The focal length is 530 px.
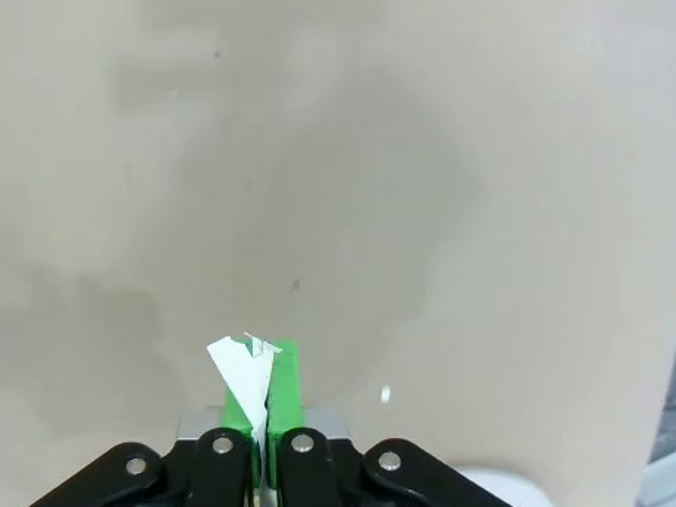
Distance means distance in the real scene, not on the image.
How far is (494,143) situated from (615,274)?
9.7 centimetres

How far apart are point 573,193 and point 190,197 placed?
0.15 metres

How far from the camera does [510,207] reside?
20.6cm

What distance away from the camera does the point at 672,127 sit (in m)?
0.21

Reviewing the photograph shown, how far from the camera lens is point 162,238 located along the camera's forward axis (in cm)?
18.2

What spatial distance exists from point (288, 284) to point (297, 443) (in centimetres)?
9.9

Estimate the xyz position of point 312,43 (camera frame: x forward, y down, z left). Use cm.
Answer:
(16.7, -6.9, 0.8)

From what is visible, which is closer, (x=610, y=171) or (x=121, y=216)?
(x=121, y=216)

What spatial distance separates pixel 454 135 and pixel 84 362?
167 millimetres

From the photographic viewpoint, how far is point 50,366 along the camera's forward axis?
0.626 feet

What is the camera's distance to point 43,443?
204 mm

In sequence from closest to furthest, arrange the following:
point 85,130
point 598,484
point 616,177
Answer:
point 85,130
point 616,177
point 598,484

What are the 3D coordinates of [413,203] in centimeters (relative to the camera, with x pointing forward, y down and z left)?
(19.7, -1.8, -2.8)

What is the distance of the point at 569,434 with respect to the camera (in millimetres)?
268

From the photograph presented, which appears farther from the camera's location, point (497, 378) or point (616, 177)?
point (497, 378)

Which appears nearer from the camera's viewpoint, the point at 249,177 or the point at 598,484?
the point at 249,177

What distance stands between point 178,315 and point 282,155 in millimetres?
72

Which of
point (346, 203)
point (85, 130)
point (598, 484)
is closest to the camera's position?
point (85, 130)

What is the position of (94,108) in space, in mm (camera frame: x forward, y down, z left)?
(160, -48, 80)

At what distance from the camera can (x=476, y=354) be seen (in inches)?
9.06

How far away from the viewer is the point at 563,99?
0.19m

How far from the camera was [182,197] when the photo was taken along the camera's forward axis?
178mm

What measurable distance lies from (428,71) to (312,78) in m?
0.04
